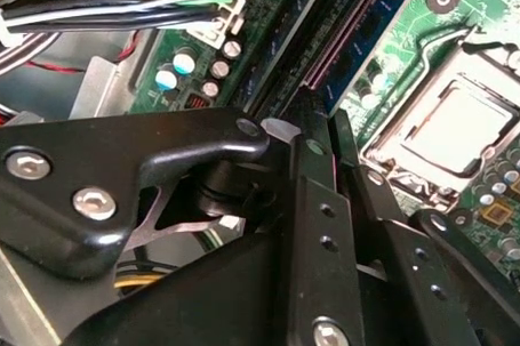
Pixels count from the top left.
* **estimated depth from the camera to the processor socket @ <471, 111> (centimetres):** 17.7
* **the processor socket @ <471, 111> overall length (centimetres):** 6.4
